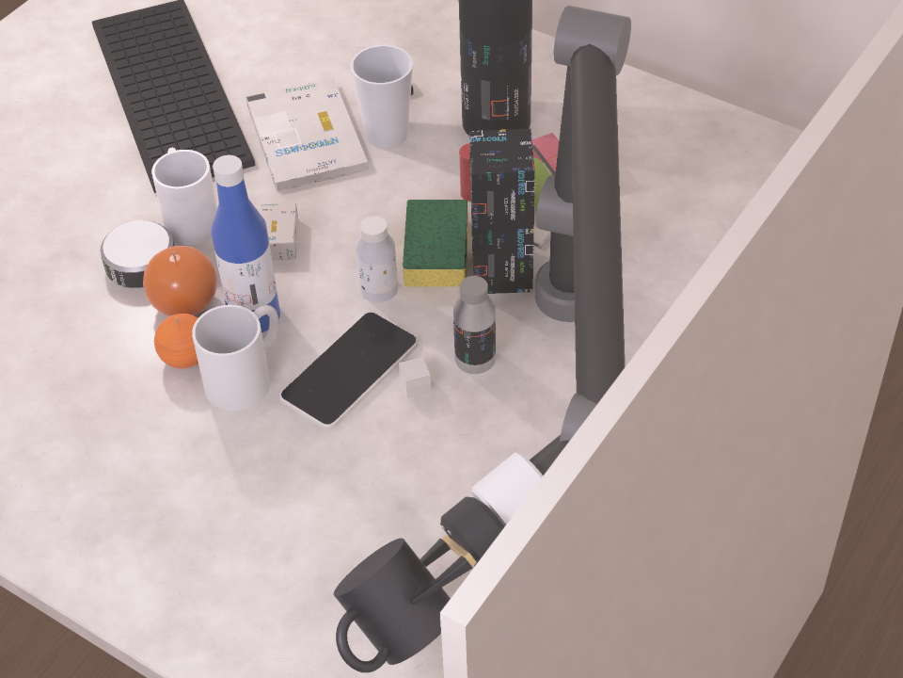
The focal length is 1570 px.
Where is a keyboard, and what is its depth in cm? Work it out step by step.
Location: (169, 86)
Opposite edges: (124, 111), (217, 77)
Apparent size = √((217 - 124)² + (111 - 77)²) = 99 px
Real size ≈ 13.1 cm
Distance = focal length × real size / apparent size = 1570 × 13.1 / 99 = 207.7 cm
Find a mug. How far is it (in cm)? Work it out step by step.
Location: (388, 606)
Opposite edges: (337, 648), (431, 575)
Apparent size = √((431 - 337)² + (648 - 575)²) = 119 px
Real size ≈ 10.3 cm
Distance = focal length × real size / apparent size = 1570 × 10.3 / 119 = 135.9 cm
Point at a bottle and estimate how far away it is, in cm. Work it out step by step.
Location: (474, 327)
Opposite edges: (453, 324), (495, 324)
Apparent size = 495 - 453 = 42 px
Real size ≈ 4.4 cm
Distance = focal length × real size / apparent size = 1570 × 4.4 / 42 = 164.5 cm
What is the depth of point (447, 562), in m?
1.57
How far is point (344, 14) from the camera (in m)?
2.16
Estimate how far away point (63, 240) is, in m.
1.89
